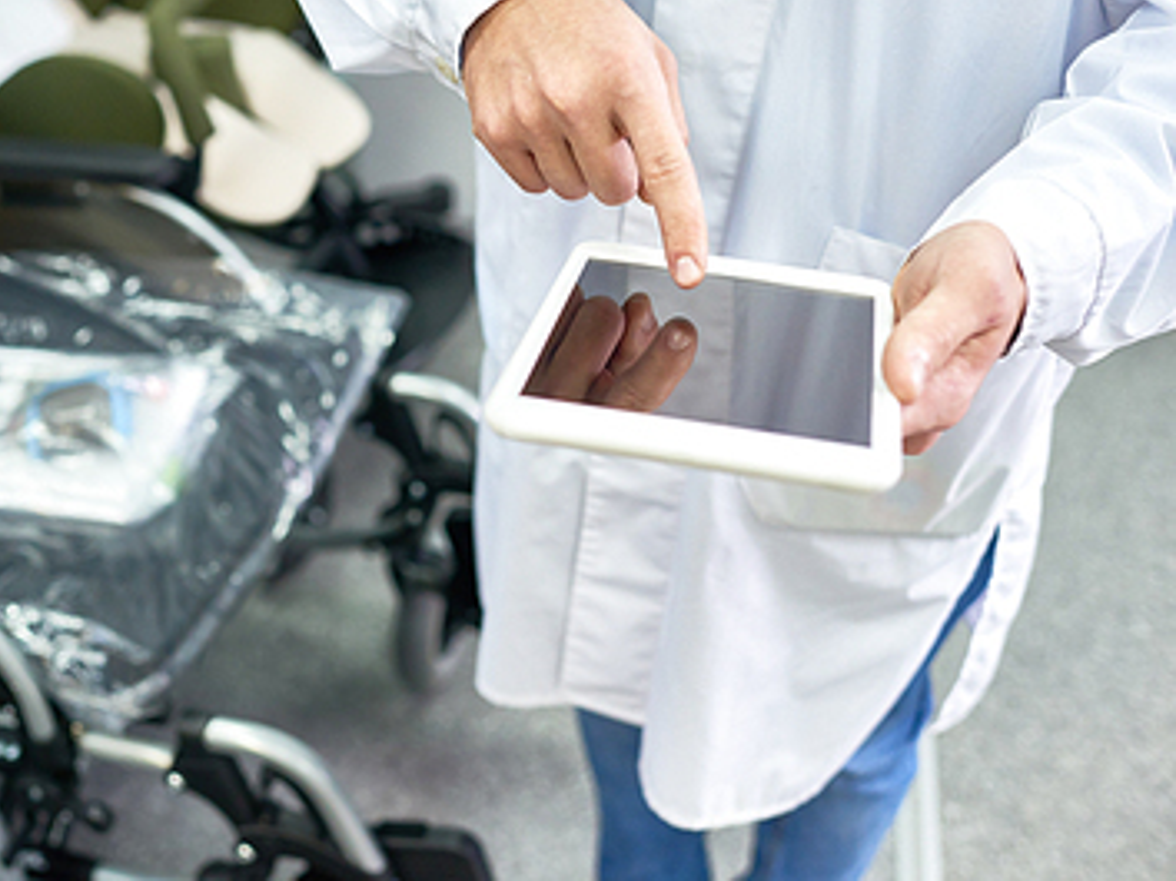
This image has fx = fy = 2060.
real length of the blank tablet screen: 15.9 cm
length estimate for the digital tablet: 19.3 cm
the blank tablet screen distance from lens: 107.1 cm
